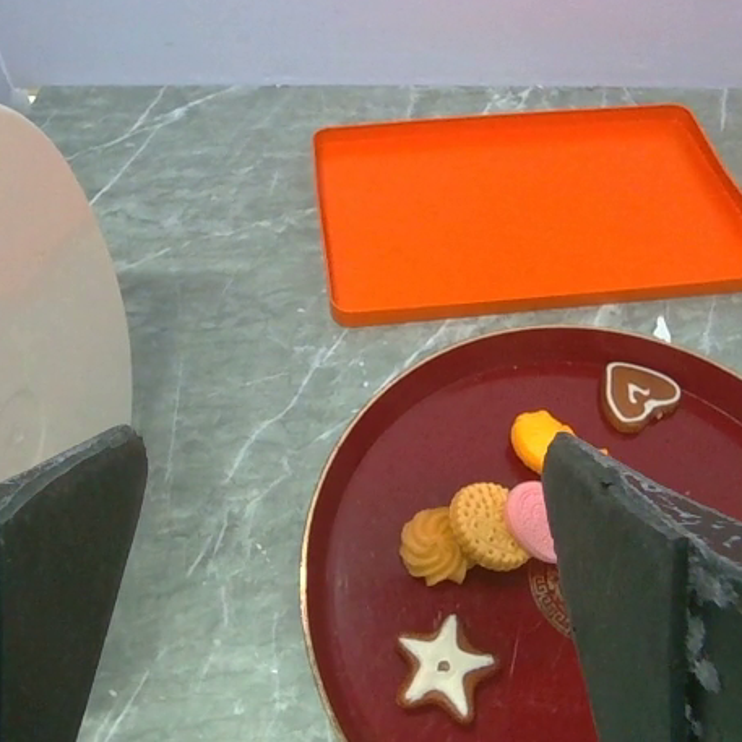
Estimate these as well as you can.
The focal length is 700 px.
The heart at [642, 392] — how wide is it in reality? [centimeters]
approximately 4.0 centimeters

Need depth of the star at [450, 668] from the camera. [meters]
approximately 0.325 meters

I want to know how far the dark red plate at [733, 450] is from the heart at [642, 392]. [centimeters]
approximately 6.1 centimeters

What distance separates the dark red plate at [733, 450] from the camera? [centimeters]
approximately 40.7 centimeters

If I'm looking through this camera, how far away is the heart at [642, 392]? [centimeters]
approximately 41.8 centimeters

